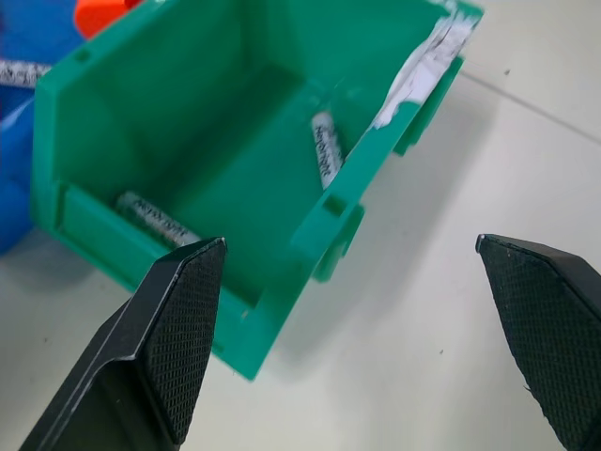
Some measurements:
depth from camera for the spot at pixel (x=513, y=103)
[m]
0.28 m
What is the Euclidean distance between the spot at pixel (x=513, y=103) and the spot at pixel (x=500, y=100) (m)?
0.01 m
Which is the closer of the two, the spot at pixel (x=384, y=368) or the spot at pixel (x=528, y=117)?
the spot at pixel (x=384, y=368)
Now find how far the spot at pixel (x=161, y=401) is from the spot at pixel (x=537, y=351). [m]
0.07 m
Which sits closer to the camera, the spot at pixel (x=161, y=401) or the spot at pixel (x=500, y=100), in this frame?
the spot at pixel (x=161, y=401)
